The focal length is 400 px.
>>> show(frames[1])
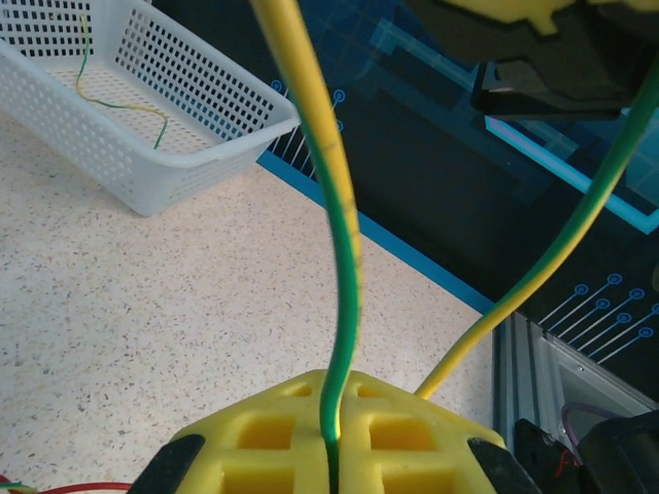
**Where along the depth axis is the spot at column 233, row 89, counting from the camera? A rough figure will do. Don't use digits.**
Fifty-four centimetres

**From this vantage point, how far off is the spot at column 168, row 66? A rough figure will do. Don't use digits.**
Fifty-six centimetres

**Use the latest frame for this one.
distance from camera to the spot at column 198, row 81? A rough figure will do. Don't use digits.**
Fifty-five centimetres

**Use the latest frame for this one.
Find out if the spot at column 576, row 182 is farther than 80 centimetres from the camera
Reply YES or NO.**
NO

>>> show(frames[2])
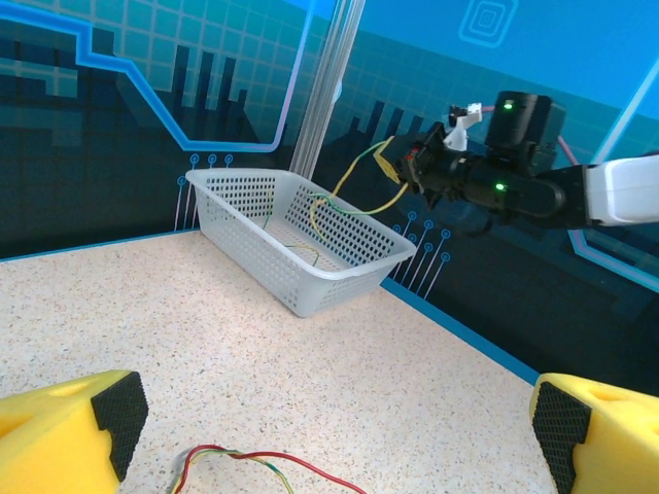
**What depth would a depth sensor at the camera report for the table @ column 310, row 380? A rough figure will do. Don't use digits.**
Forty-eight centimetres

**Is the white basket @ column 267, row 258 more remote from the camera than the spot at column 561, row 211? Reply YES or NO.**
YES

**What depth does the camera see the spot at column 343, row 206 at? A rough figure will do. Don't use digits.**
Seventy-seven centimetres

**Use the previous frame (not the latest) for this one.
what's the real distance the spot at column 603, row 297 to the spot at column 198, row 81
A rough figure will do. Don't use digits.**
Sixty-four centimetres

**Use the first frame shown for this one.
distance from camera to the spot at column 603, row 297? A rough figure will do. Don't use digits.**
Fifty-six centimetres

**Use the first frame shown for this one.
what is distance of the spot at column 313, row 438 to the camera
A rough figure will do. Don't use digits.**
Six centimetres

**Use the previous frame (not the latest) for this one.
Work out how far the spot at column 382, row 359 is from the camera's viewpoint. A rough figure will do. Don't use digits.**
Forty-two centimetres

